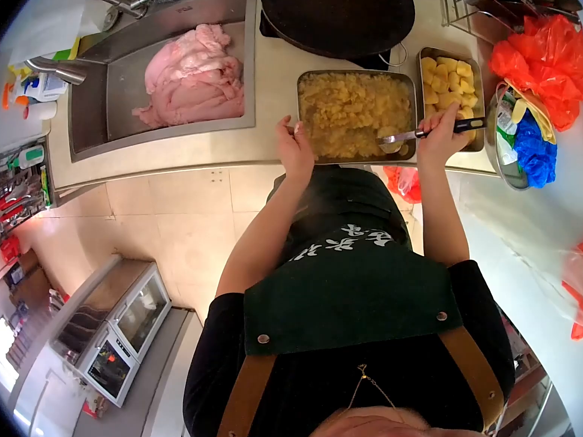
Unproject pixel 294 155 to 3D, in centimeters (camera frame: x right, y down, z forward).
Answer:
(0.5, -11.7, 41.9)

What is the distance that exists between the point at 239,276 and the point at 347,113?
376 millimetres

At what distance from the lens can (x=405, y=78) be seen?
39.1cm

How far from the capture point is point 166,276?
63.29 inches

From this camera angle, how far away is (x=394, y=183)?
41.93 inches

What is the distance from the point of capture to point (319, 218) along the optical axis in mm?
445

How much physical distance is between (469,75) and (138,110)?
3.268 feet

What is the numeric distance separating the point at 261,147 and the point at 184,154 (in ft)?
0.63

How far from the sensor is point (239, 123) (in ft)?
1.55

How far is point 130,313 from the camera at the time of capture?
132.5 centimetres

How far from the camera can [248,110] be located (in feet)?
1.52

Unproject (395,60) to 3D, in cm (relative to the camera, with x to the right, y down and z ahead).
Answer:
(23.2, -36.6, 39.5)

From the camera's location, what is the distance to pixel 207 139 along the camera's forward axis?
1.593ft

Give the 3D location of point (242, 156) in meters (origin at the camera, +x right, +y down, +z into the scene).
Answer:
(-0.113, -0.141, 0.503)

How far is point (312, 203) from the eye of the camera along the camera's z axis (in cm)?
49.9
